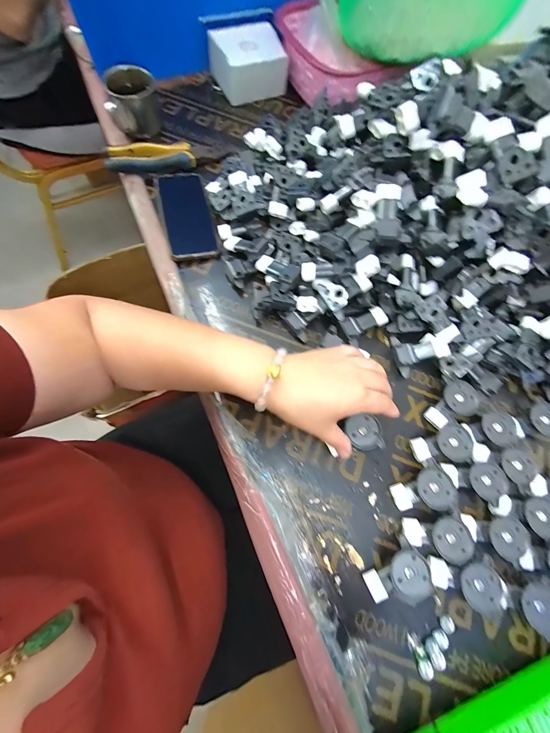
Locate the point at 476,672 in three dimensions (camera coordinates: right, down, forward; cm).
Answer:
(21.1, 32.0, 29.1)

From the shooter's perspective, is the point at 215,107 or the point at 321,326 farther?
the point at 215,107

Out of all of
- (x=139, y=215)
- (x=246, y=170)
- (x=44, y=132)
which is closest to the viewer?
(x=139, y=215)

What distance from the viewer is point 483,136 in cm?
31.0

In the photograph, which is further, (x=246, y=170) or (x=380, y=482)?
(x=246, y=170)

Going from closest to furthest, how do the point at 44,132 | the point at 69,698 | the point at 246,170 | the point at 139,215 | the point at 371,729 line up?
the point at 69,698
the point at 371,729
the point at 139,215
the point at 246,170
the point at 44,132

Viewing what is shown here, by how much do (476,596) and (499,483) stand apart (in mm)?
123

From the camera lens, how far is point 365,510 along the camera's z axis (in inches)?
13.20

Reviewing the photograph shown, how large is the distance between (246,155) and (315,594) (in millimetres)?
626

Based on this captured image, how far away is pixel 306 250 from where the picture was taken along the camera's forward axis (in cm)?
40.1

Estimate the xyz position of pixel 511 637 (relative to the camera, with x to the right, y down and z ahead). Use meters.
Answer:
(0.258, 0.295, 0.303)

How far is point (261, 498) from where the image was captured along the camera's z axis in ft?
1.06

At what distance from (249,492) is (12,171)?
115.9cm

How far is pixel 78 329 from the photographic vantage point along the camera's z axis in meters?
0.30

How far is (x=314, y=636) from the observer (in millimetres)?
286

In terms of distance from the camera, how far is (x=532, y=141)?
11.66 inches

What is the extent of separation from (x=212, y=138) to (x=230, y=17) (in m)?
0.20

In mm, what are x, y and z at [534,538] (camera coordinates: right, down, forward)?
(313, 207, 335)

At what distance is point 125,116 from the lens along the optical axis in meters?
0.44

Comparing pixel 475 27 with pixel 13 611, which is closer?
pixel 13 611

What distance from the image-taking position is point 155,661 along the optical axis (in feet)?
0.67

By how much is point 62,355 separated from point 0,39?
31.88 inches

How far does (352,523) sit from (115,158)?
0.62 m
